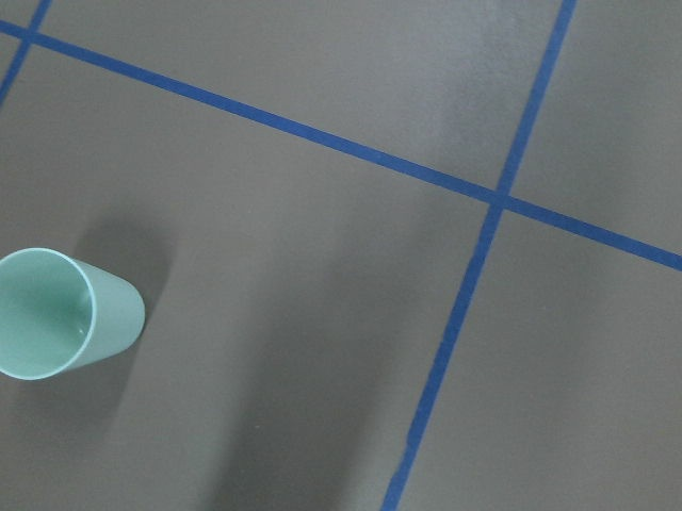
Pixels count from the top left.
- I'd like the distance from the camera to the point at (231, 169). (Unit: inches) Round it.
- around 15 in
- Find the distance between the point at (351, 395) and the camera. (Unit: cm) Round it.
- around 35 cm
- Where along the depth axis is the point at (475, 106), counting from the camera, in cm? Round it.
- around 37 cm
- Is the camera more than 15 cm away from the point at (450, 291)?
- yes
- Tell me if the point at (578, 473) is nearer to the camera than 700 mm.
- yes
